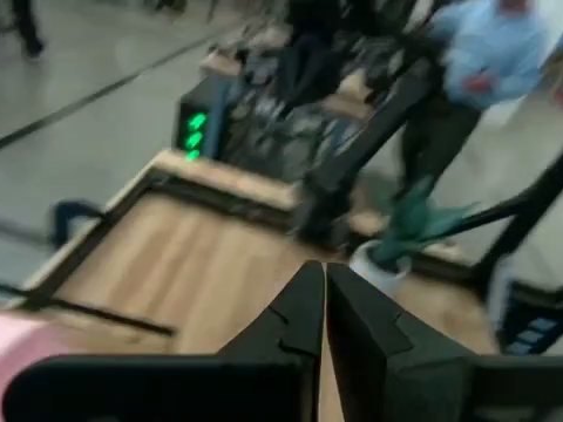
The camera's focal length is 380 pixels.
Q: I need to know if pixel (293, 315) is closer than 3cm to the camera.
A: Nope
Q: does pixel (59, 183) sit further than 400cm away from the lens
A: Nope
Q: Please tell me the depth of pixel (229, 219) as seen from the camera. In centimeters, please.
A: Around 77.7cm.
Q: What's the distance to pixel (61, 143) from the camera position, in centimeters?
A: It's 241.1cm away.
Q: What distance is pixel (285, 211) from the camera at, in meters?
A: Approximately 0.836m.
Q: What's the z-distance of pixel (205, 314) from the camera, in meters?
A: That's 0.578m.
